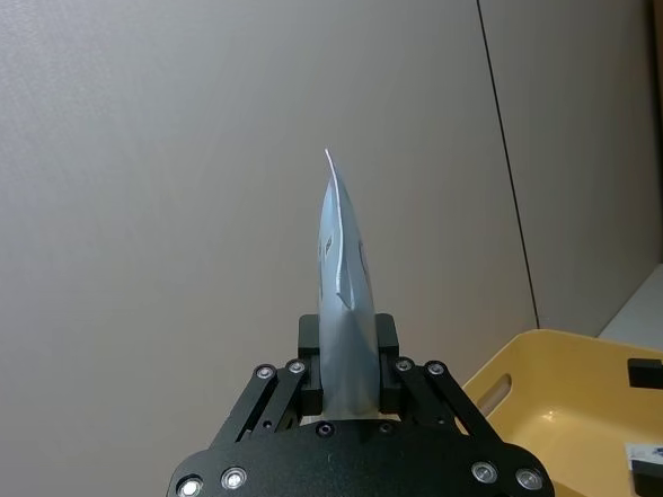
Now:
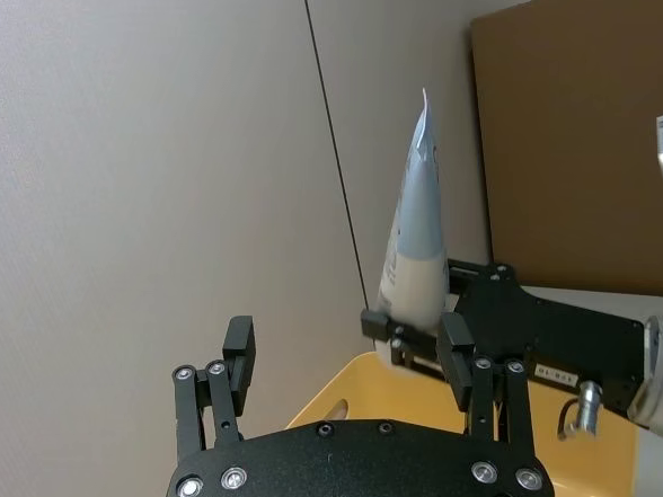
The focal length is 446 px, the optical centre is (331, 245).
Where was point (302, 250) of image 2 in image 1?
[470, 228]
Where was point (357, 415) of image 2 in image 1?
[520, 392]
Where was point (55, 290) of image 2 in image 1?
[279, 261]
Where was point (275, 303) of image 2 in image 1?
[446, 278]
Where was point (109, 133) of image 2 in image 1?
[315, 128]
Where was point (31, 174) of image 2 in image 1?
[261, 166]
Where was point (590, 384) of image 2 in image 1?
out of view
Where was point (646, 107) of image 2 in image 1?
out of view
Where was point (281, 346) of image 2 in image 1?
[450, 318]
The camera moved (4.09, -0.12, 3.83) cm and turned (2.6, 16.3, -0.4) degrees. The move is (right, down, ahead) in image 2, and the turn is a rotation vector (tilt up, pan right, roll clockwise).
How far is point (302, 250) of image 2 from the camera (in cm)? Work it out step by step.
Match in image 1: (470, 228)
Lens distortion: small
With the camera's turn undone = (470, 228) rotated by (-2.6, -16.3, 0.4) degrees = (339, 249)
Parallax in x = 339 - 302 = 37 px
Pixels from centre = 339 - 331 = 8 px
Depth = (focal length * move right - pixels from centre * move ahead) / parallax = (446 * 4.09 - 8 * 3.83) / 37 = (1824.14 - 30.64) / 37 = 1793.5 / 37 = 48.5 cm
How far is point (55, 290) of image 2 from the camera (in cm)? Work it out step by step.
Match in image 1: (279, 261)
Lens distortion: small
With the camera's turn undone = (279, 261) rotated by (-2.6, -16.3, 0.4) degrees = (142, 283)
Parallax in x = 142 - 55 = 87 px
Pixels from centre = 142 - 331 = -189 px
Depth = (focal length * move right - pixels from centre * move ahead) / parallax = (446 * 4.09 - (-189) * 3.83) / 87 = (1824.14 - (-723.87)) / 87 = 2548.01 / 87 = 29.3 cm
